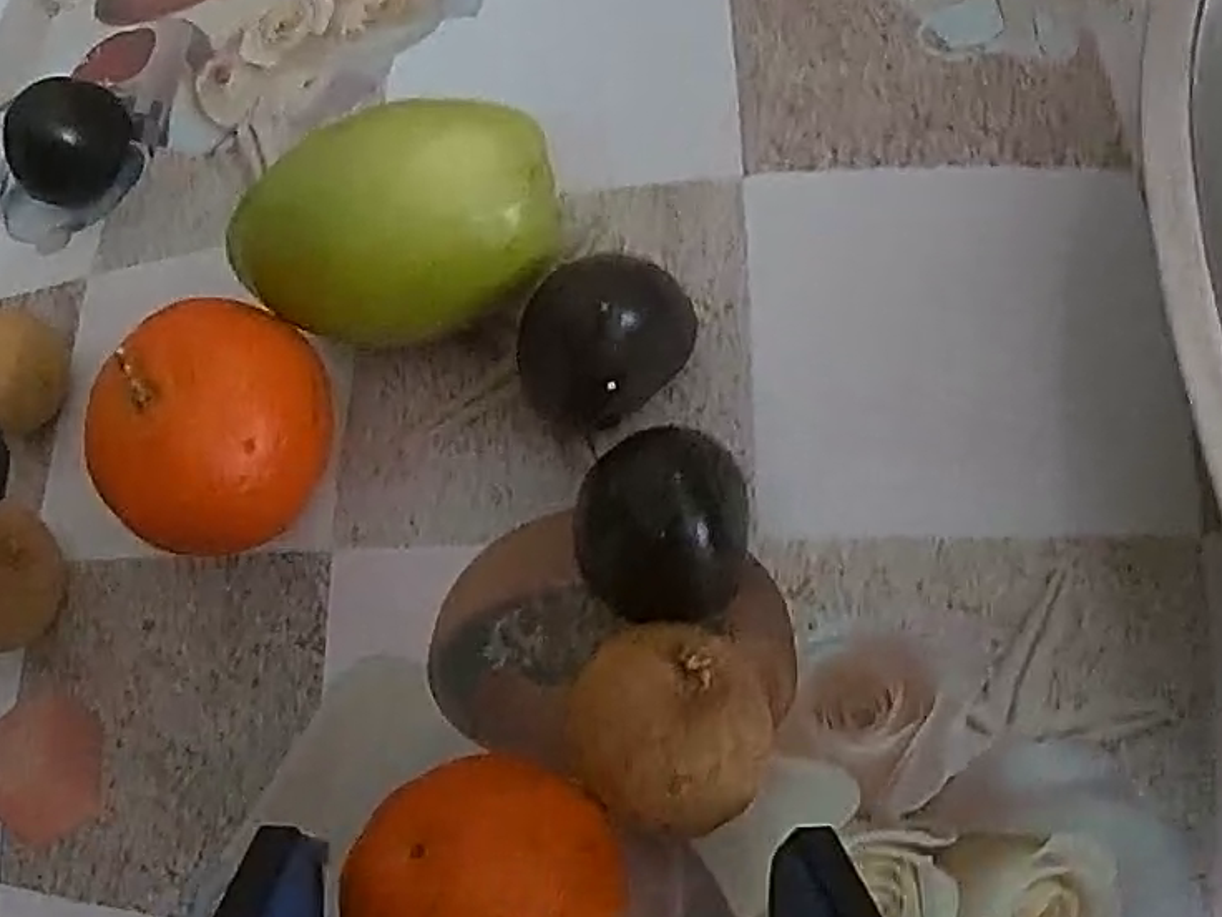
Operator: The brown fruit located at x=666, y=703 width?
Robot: Best guess: 25 millimeters.
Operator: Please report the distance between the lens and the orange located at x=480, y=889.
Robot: The camera is 113 millimeters from the orange located at x=480, y=889.
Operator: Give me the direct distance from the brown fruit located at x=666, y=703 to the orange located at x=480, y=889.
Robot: About 31 millimeters apart.
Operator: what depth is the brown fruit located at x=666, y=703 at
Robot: Roughly 118 millimeters from the viewpoint.
